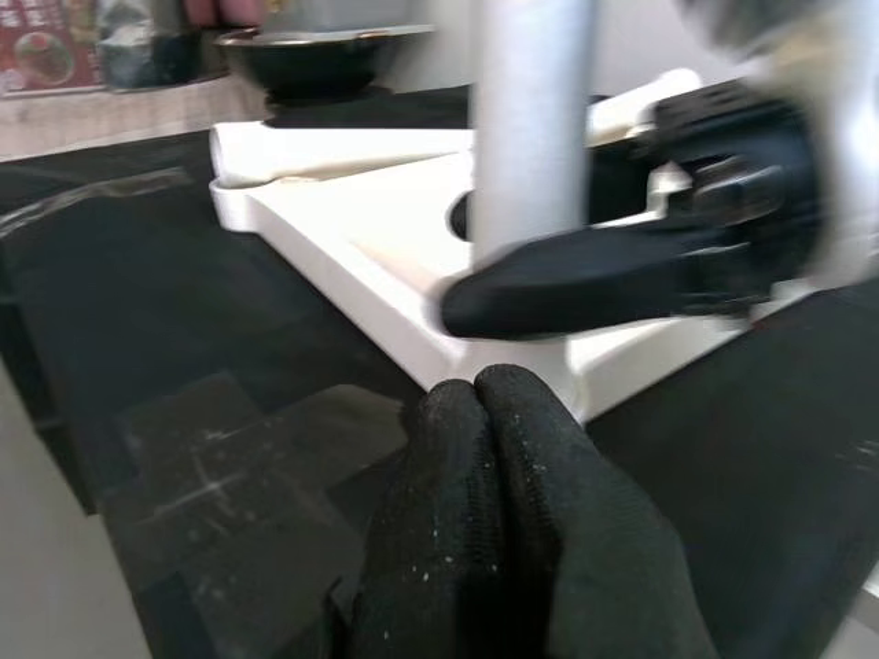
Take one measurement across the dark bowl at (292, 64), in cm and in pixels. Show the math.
Physical span ≈ 24.0 cm
Opposite edges: (228, 61), (375, 69)
Span in the image = √((375 − 228)² + (69 − 61)²) = 147 px
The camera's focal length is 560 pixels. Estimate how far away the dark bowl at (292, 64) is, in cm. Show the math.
Distance from the camera = focal length × physical span ÷ span in the image = 560 × 24.0 ÷ 147 = 91.4 cm
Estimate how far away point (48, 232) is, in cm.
39.4
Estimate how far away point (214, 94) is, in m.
1.05
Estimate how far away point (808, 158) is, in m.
0.12
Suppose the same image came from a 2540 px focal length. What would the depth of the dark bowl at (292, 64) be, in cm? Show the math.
Distance from the camera = focal length × physical span ÷ span in the image = 2540 × 24.0 ÷ 147 = 414.7 cm
